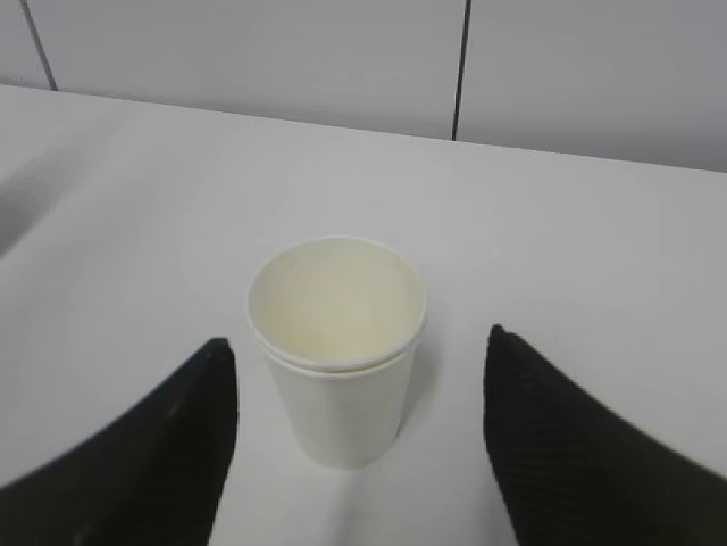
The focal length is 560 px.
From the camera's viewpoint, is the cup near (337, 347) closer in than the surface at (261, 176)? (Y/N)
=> Y.
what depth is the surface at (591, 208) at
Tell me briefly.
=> 41.4 cm, roughly.
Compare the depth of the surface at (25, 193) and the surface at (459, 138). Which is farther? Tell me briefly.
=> It's the surface at (459, 138).
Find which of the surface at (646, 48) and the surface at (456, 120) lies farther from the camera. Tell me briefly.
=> the surface at (456, 120)
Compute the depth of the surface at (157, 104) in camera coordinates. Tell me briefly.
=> The depth is 53.5 cm.
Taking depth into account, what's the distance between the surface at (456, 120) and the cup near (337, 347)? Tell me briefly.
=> I get 26.3 cm.
